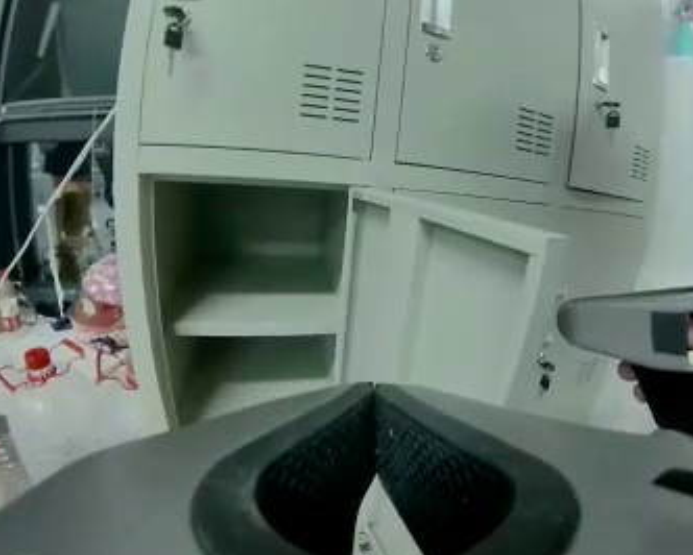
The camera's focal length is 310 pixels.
Q: Compute the depth of the open locker door in camera coordinates. Answer in mm. Roughly is fine. Answer "skip" if you can't see it.
A: 205 mm
